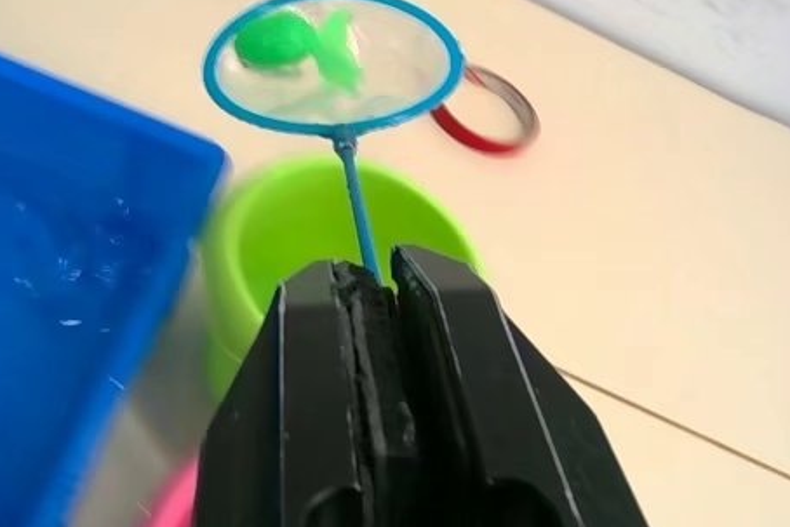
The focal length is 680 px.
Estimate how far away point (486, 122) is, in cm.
48.0
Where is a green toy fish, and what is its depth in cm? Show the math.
Pixel: (277, 40)
Opposite edges: (246, 26), (351, 51)
Span in pixels = sqrt((351 - 246)**2 + (51 - 26)**2) = 108 px
Real span ~ 3.2 cm
Depth = focal length * real span / span in pixels = 680 * 3.2 / 108 = 20.1 cm
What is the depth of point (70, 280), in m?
0.302
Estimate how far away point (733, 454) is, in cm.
37.9
